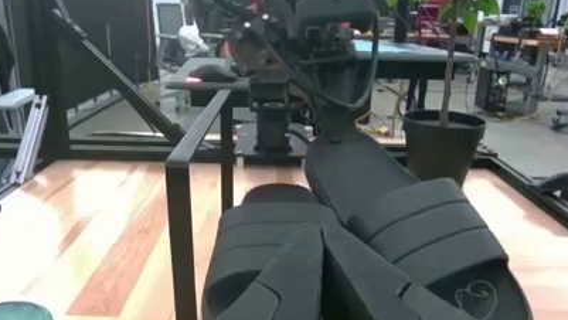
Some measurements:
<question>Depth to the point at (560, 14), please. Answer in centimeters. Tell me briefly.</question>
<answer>It's 402.8 cm away.</answer>
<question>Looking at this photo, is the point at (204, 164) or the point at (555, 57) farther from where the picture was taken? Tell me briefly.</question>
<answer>The point at (555, 57), I'd say.</answer>
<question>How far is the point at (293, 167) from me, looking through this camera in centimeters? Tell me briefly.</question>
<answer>Roughly 74.2 cm.</answer>
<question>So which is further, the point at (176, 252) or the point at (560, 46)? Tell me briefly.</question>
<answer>The point at (560, 46) is deeper.</answer>
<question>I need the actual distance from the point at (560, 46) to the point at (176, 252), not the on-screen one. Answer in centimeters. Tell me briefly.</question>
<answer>I get 422.0 cm.</answer>
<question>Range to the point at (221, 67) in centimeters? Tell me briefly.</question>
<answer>Approximately 115.9 cm.</answer>
